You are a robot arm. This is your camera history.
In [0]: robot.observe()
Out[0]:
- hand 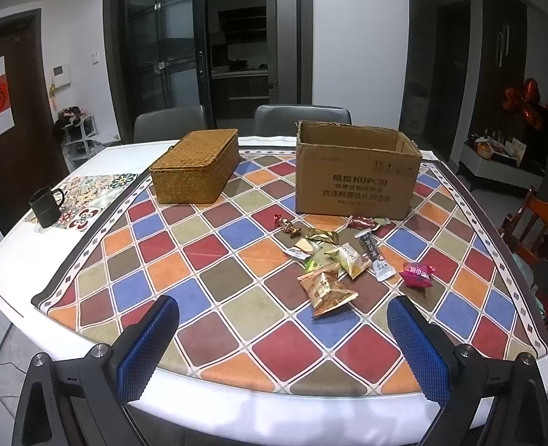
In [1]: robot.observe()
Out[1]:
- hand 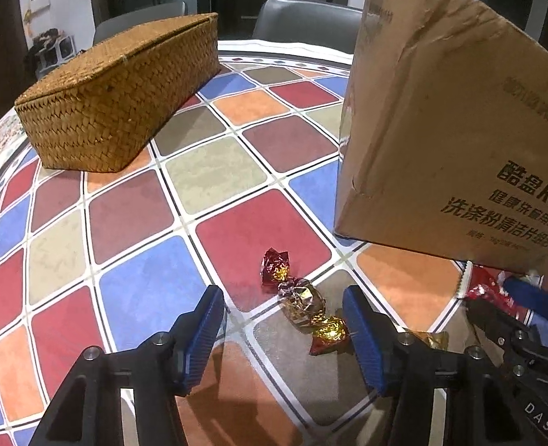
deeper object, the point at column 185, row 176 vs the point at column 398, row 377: The point at column 185, row 176
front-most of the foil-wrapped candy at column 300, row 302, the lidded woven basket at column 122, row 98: The foil-wrapped candy
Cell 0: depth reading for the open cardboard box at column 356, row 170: 0.42 metres
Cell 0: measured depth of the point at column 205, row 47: 1.37 metres
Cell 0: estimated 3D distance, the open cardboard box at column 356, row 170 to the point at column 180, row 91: 1.72 metres
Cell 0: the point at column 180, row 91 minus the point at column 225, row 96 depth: -1.65 metres
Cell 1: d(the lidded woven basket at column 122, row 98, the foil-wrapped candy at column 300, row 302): 0.20 metres
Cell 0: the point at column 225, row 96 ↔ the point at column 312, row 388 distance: 3.71 metres
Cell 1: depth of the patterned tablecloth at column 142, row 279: 0.14 metres
